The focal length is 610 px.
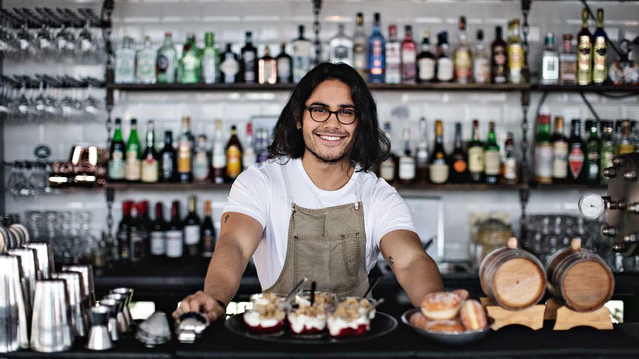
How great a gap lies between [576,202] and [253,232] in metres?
2.06

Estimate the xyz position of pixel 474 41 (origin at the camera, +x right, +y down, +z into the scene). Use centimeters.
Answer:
(78, -69, 303)

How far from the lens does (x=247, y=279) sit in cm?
259

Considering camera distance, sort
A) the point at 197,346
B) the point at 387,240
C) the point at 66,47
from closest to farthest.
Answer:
1. the point at 197,346
2. the point at 387,240
3. the point at 66,47

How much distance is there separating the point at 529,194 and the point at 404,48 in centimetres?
98

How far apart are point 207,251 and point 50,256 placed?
1.66 meters

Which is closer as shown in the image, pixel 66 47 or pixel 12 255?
pixel 12 255

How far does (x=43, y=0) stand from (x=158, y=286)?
1.61m

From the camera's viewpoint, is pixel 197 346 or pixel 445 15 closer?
pixel 197 346

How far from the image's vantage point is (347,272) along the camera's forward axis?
5.87ft

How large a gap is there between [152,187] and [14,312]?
1762 millimetres

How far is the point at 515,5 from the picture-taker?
3.04 meters

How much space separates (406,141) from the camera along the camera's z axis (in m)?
2.91

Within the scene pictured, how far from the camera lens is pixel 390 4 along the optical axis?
3025 millimetres

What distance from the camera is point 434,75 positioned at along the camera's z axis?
2.86m

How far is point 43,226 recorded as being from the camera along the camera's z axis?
9.24 ft

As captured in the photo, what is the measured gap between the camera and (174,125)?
3074mm

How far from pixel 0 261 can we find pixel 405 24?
232 cm

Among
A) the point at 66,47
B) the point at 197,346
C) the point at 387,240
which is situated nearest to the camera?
the point at 197,346

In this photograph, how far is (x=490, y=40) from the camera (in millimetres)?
3025

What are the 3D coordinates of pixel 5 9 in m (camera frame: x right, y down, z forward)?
(-1.48, -0.80, 2.86)

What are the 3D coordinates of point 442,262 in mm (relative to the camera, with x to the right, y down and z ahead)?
(611, 411, 3014)
